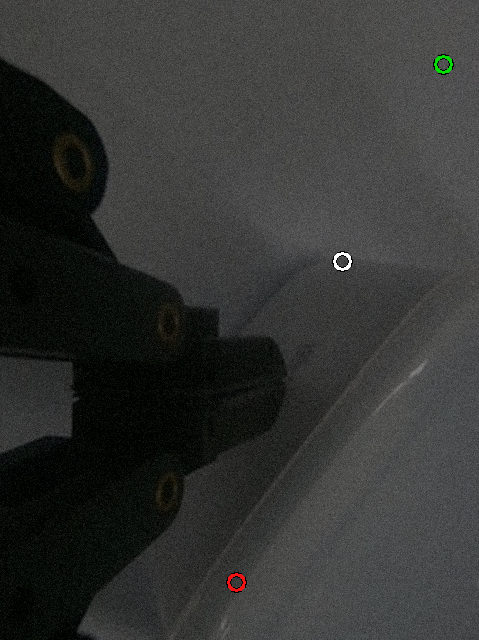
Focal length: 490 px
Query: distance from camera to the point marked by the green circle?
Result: 15.6 cm
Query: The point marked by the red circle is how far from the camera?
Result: 8.0 cm
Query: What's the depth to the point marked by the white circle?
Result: 14.3 cm
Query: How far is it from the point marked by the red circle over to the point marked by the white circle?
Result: 9.3 cm
